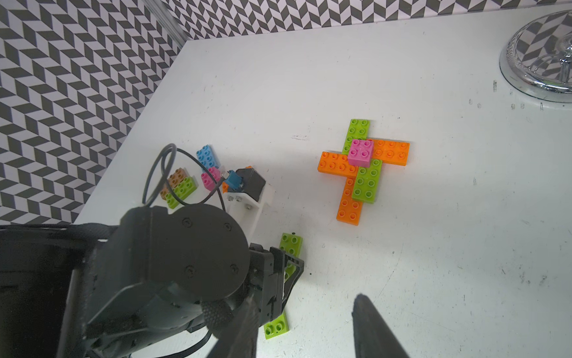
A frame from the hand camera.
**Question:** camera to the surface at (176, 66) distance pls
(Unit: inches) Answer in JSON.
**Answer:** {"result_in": 25.3}

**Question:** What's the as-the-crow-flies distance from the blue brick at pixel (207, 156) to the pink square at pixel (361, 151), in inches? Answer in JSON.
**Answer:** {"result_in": 11.4}

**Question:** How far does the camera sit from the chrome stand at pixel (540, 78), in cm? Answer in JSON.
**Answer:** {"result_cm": 28.4}

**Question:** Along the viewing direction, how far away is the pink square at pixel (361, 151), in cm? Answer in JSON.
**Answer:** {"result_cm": 32.1}

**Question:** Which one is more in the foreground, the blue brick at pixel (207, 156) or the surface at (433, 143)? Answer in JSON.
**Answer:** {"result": "surface at (433, 143)"}

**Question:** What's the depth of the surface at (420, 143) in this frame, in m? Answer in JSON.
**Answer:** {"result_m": 0.321}

